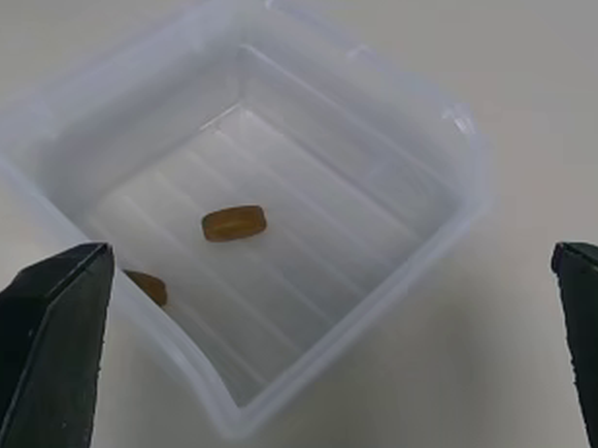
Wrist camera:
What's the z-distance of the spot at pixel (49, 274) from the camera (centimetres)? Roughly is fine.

Approx. 11 cm.

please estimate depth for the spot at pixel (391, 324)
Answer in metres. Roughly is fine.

Approx. 0.22 m.

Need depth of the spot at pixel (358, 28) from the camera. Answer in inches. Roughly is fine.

Approx. 12 in.

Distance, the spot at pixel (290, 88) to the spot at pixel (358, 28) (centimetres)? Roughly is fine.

Approx. 6 cm.

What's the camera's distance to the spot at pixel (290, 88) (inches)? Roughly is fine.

Approx. 10 in.

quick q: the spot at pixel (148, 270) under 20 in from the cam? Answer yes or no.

Yes.

